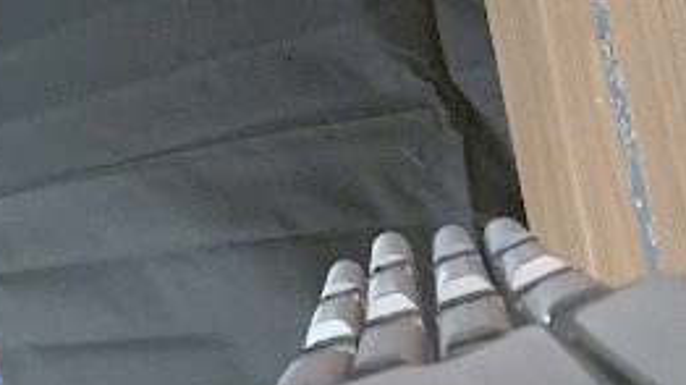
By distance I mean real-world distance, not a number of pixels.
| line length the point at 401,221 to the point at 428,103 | 4in |
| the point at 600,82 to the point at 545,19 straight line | 4in |
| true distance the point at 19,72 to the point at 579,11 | 23in |
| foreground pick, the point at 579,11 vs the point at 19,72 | the point at 579,11 |
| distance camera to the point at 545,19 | 16in |
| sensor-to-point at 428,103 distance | 23in |
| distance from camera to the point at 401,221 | 23in |
